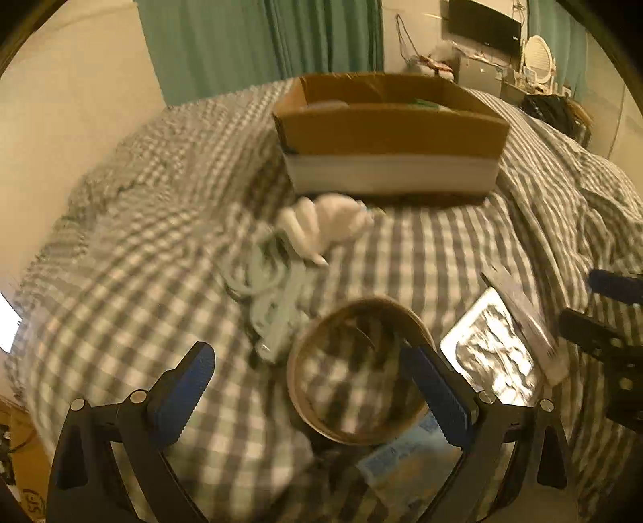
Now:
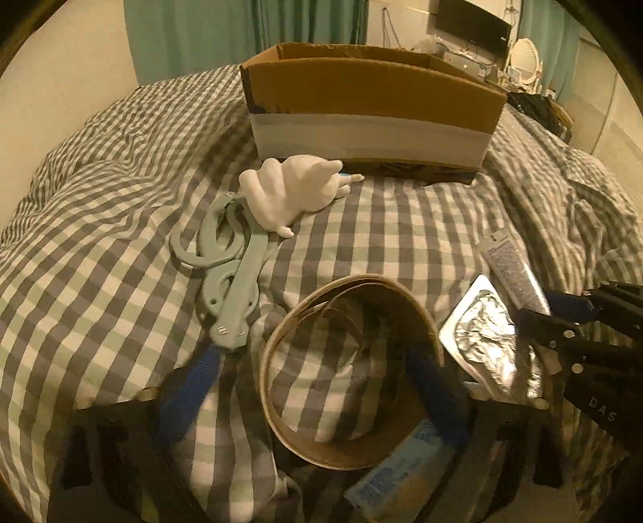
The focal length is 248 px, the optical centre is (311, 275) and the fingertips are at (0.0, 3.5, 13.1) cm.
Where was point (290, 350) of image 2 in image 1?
[325, 358]
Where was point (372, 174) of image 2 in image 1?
[392, 204]
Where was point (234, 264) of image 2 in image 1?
[277, 292]
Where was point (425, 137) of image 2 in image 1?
[438, 169]
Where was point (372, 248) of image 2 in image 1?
[391, 274]
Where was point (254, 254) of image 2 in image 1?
[293, 282]
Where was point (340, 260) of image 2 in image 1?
[365, 285]
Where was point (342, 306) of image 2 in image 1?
[365, 323]
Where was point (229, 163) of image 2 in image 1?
[266, 194]
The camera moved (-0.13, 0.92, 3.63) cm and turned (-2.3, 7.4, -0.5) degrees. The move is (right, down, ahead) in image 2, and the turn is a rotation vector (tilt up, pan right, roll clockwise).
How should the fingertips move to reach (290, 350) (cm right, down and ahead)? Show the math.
Same point in image 1: (325, 358)
Lens distortion: small
Corrected for the turn = (325, 358) rotated by (2.3, -7.4, 0.5) degrees = (292, 347)
Disparity in y = 347 - 350 = -3 px, too small to triangulate
Estimated depth ≈ 13.1 cm
Right of the camera = (x - centre x) × depth / focal length = (290 - 311) × 13.1 / 248 = -1.1 cm
Down from the camera = (y - centre y) × depth / focal length = (350 - 275) × 13.1 / 248 = 4.0 cm
Offset = (right, down, depth) - fingertips = (-1.1, 4.0, 13.1) - (0.0, 3.5, 13.1) = (-1.1, 0.5, 0.0) cm
If I closed now, would that point be between the fingertips? yes
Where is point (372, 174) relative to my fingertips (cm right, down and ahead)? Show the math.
Same point in image 1: (392, 204)
Lens distortion: too large to triangulate
Estimated depth ≈ 20.5 cm
Right of the camera ≈ 5.4 cm
Down from the camera ≈ -9.1 cm
Offset = (right, down, depth) - fingertips = (5.4, -9.1, 20.5) - (0.0, 3.5, 13.1) = (5.4, -12.6, 7.4) cm
If I closed now, would that point be between the fingertips? no
